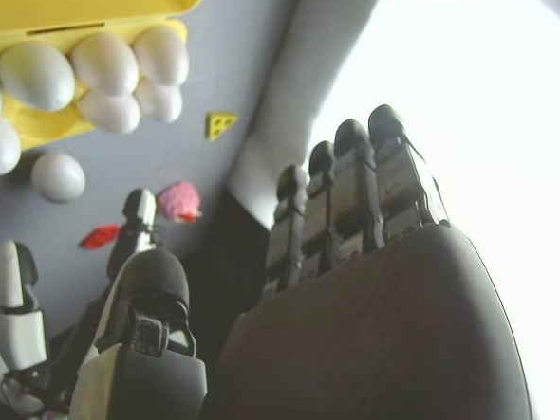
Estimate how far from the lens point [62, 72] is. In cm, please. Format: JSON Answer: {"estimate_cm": 18.2}
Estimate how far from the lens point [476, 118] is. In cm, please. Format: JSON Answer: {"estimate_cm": 29.0}
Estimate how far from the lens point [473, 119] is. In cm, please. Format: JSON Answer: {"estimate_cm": 29.1}
